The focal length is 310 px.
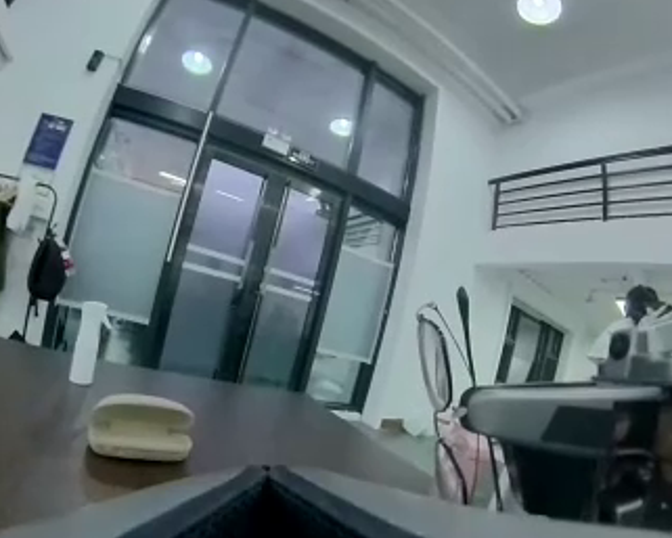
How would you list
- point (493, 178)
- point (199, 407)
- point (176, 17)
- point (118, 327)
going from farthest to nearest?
point (493, 178)
point (176, 17)
point (118, 327)
point (199, 407)

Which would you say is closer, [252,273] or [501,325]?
[252,273]

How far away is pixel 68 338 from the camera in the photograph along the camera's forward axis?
2.212 meters

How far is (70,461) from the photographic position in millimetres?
279

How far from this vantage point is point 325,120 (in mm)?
3488

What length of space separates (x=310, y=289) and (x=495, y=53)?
147.30 inches

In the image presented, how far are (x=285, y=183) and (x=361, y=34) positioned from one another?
2.166 meters

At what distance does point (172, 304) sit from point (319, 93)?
9.243 ft

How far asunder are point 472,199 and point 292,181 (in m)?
2.443

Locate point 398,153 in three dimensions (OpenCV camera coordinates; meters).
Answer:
(0.817, -1.452, 4.037)

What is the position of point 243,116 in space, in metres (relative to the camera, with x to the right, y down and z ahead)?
(-0.862, -1.562, 2.976)

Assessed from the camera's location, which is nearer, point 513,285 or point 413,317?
point 413,317

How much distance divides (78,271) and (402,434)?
3741mm

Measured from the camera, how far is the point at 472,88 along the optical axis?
416.1 cm

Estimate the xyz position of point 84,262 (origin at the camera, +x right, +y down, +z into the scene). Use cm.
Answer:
(-210.9, -10.8, 216.2)

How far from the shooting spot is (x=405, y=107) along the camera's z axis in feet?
13.686

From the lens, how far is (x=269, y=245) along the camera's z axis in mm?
3020

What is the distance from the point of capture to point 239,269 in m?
2.861

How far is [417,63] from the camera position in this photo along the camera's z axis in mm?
3898

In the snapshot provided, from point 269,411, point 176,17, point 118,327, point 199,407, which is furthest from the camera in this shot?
point 176,17

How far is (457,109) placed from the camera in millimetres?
4220

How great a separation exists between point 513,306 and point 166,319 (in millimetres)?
5113

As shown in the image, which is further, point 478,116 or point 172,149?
point 478,116
